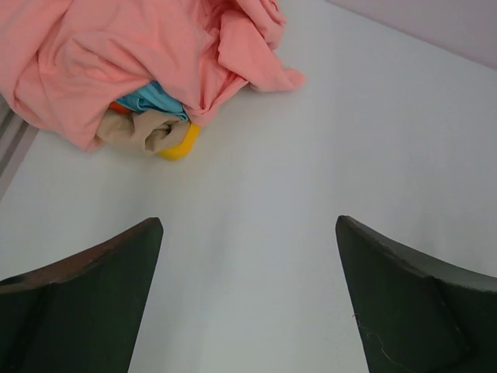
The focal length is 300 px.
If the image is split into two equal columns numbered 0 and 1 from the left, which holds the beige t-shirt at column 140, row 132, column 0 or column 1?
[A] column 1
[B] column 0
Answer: [B] column 0
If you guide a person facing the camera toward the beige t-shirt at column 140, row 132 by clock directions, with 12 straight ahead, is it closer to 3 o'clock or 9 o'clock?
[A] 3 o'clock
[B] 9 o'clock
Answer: [A] 3 o'clock
